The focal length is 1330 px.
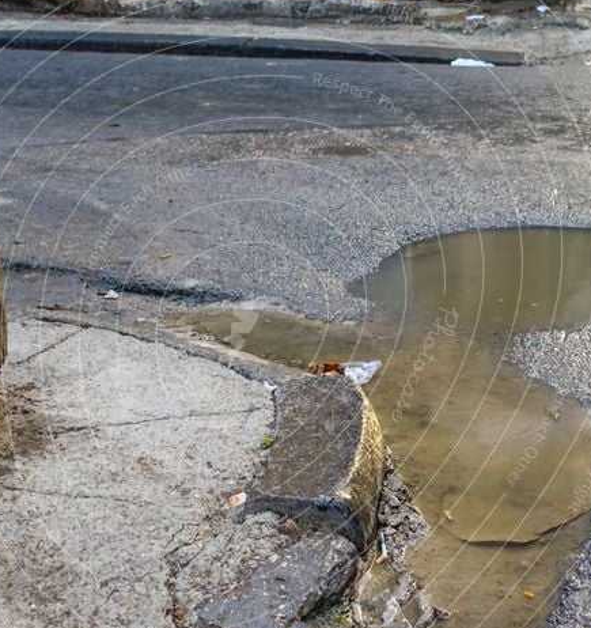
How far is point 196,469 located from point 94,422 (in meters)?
0.37

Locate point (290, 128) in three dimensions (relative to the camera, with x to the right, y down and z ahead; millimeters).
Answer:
(-29, -939, 6793)

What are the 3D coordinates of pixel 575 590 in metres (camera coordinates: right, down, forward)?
(0.60, 0.60, 2.87)

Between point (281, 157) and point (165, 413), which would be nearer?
point (165, 413)

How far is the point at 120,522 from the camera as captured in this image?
2964 millimetres

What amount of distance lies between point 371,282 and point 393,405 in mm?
1008

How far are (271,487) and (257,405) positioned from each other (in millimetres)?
451

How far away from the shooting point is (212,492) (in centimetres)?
309

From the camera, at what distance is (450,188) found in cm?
568

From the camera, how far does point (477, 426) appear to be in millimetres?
3721

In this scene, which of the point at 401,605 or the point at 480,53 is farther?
the point at 480,53

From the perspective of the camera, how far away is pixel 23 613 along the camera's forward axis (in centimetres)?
265

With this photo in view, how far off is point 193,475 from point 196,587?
453 mm

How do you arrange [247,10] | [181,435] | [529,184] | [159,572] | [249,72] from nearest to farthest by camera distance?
[159,572] < [181,435] < [529,184] < [249,72] < [247,10]

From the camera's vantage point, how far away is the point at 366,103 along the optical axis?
7.29m

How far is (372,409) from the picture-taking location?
354 centimetres

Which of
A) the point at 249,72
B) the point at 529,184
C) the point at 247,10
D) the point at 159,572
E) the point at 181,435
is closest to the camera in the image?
the point at 159,572

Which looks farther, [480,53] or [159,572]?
[480,53]

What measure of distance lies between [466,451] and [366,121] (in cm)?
357

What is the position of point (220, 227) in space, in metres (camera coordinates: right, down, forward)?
(-0.30, -0.34, 5.33)

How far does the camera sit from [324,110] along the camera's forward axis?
7.14 metres

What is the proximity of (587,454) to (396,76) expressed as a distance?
4833mm

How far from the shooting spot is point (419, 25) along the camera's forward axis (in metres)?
9.54
